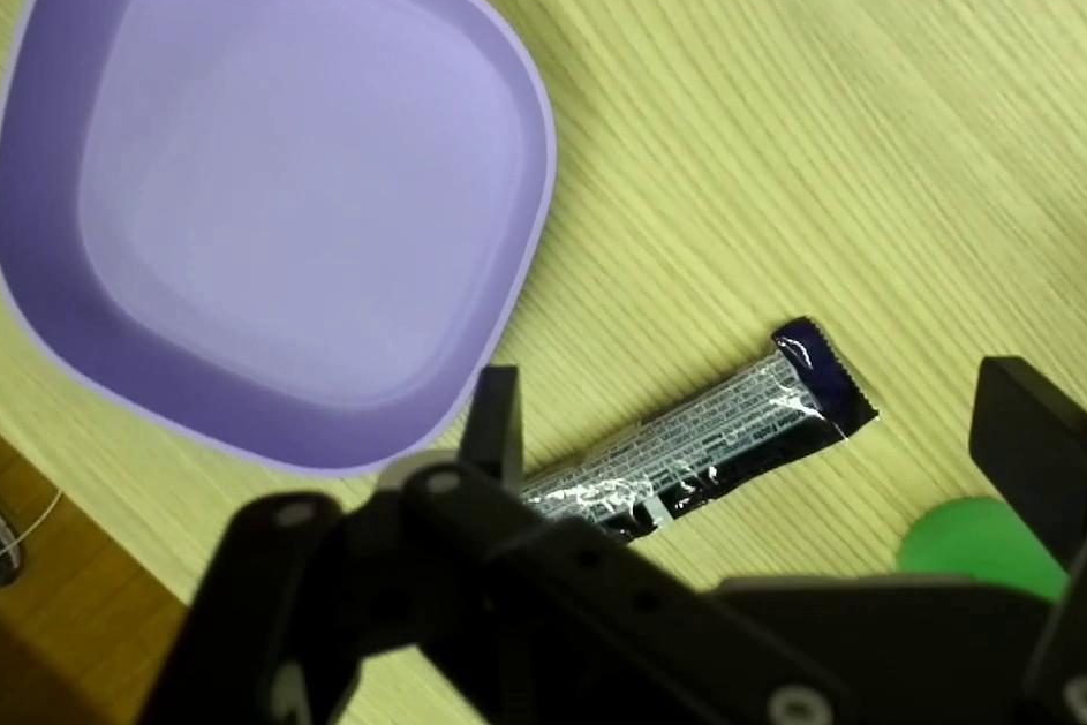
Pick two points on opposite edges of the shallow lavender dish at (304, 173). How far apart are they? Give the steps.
Actual size ~ 18.4 cm
Edge pixels: (2, 77), (525, 275)
Size in pixels = sqrt((525 - 2)**2 + (275 - 77)**2) = 559 px
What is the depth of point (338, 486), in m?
0.338
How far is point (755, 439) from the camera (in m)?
0.296
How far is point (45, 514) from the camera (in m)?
1.201
